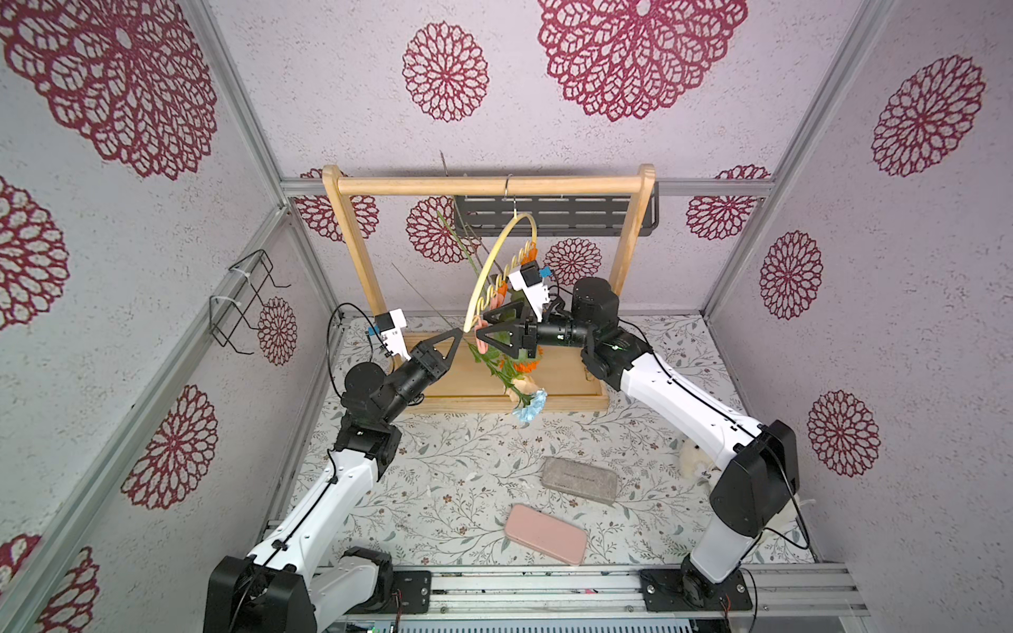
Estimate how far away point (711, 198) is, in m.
0.994
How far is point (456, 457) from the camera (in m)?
0.940
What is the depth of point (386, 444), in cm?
59.3
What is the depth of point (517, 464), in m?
0.926
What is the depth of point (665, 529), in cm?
83.4
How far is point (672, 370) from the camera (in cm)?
55.7
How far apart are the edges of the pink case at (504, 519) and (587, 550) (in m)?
0.178
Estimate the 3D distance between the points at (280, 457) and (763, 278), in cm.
133.1
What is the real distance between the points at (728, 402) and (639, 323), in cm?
33.7
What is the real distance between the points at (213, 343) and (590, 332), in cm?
67.0
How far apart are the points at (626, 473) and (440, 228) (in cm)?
77.9
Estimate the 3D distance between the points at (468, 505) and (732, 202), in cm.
98.9
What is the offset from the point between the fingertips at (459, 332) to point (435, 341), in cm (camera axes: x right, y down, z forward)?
-3.9, 1.6, -2.9
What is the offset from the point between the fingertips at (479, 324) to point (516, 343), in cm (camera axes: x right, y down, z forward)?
6.2, 3.5, -4.5
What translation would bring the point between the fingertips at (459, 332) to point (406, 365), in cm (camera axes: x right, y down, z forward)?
-8.2, 5.8, -5.7
